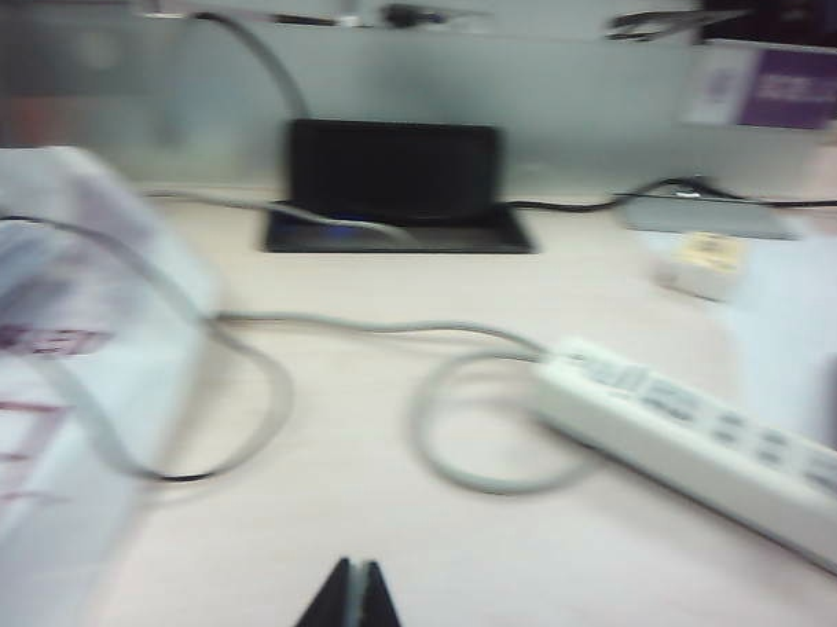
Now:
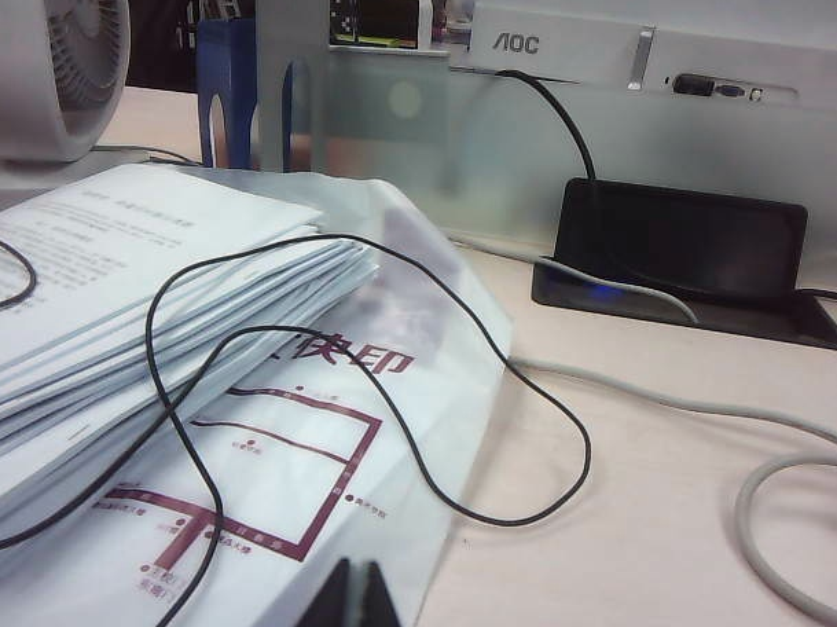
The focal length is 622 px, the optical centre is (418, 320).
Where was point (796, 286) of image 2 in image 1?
[505, 199]
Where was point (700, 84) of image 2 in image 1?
[402, 14]
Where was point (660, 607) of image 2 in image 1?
[340, 515]
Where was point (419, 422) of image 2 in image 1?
[112, 399]
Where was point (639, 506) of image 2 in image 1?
[335, 430]
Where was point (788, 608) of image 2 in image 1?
[447, 488]
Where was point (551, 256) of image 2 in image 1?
[285, 200]
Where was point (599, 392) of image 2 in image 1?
[314, 331]
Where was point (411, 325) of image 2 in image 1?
[103, 299]
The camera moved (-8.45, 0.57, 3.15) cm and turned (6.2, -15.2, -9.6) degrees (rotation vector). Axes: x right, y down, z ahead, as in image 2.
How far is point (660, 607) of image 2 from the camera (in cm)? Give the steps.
In image 1: (340, 515)
Lens distortion: small
Without the rotation = (340, 515) rotated by (-6.2, 15.2, 9.6) degrees = (467, 588)
Parallax in x = 467 - 660 = -193 px
Pixels from centre = 467 - 418 = 49 px
Depth = (focal length * move right - pixels from centre * move ahead) / parallax = (622 * (-8.45) - 49 * 3.15) / (-193) = (-5255.9 - 154.35) / (-193) = -5410.25 / (-193) = 28.0 cm
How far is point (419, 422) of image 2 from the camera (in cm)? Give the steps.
In image 1: (112, 399)
Lens distortion: small
Without the rotation = (112, 399) rotated by (-6.2, 15.2, 9.6) degrees = (280, 423)
Parallax in x = 280 - 419 = -139 px
Pixels from centre = 280 - 418 = -138 px
Depth = (focal length * move right - pixels from centre * move ahead) / parallax = (622 * (-8.45) - (-138) * 3.15) / (-139) = (-5255.9 - (-434.7)) / (-139) = -4821.2 / (-139) = 34.7 cm
